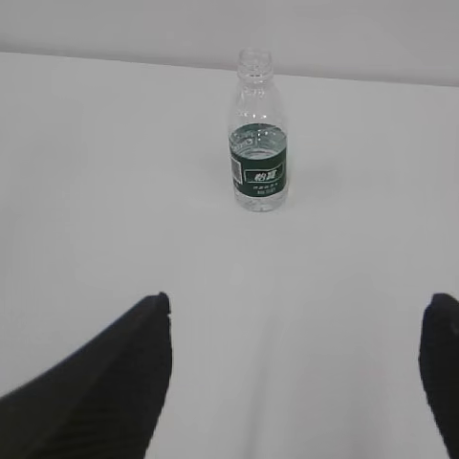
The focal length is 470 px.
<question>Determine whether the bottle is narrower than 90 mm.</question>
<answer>yes</answer>
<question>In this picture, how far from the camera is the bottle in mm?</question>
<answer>455 mm</answer>
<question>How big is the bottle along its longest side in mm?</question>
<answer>173 mm</answer>
